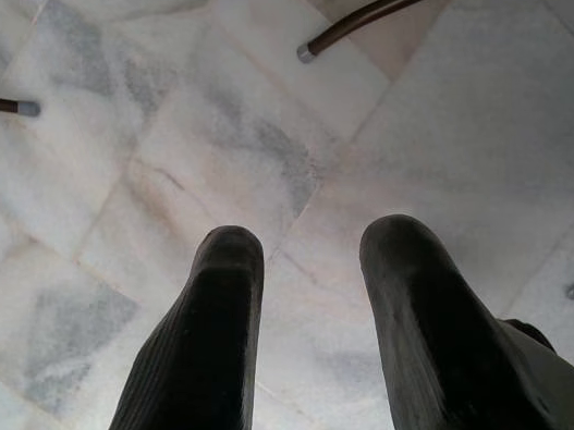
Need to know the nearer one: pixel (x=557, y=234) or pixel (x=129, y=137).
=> Pixel (x=557, y=234)
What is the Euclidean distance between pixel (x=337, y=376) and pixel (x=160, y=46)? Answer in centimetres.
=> 58.7 centimeters
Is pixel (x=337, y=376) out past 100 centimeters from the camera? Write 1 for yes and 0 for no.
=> 0
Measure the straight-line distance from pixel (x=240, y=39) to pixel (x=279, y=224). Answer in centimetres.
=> 29.4 centimeters
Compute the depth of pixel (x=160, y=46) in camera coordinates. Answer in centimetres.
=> 70.8 centimeters
